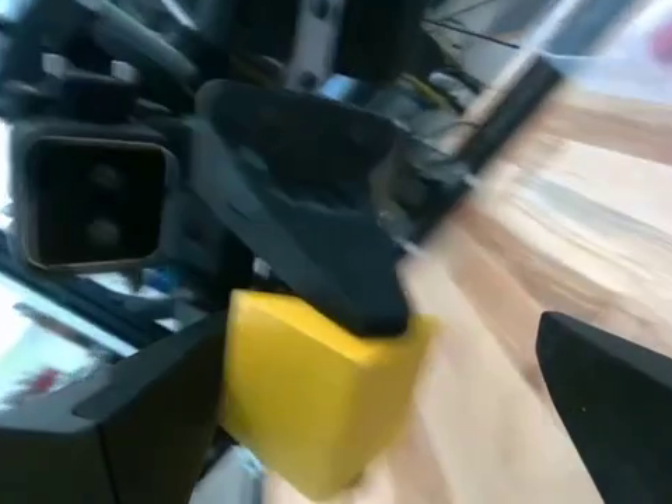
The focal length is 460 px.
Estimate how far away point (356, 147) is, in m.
0.125
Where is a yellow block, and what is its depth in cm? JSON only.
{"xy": [319, 382], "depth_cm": 7.5}
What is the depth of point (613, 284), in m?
0.297
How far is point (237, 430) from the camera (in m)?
0.089
